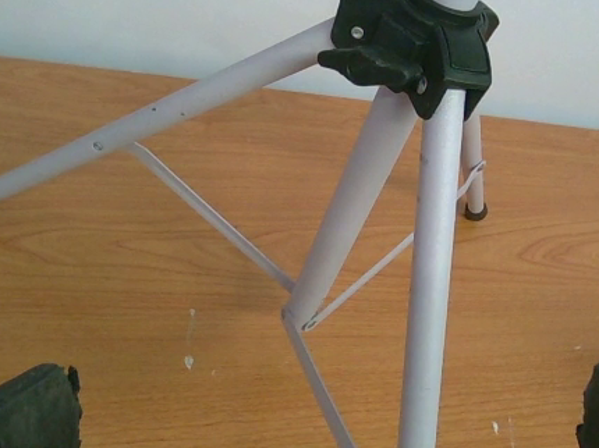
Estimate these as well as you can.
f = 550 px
Is the black plastic hub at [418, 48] lost if only the left half of the frame is kept?
=> yes
Would tapping the black plastic hub from the left move it closer to the middle of the image?
=> no
